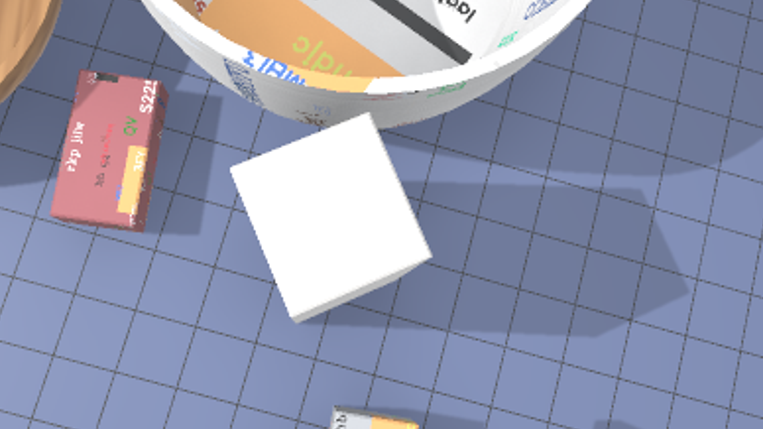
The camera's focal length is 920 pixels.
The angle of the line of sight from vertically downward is 9°.
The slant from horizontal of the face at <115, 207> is 0°.
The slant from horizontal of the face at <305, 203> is 0°.
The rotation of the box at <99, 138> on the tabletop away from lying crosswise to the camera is 83°.
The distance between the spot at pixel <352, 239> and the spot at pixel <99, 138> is 12.2 centimeters.
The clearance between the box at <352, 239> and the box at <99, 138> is 3.6 centimeters.
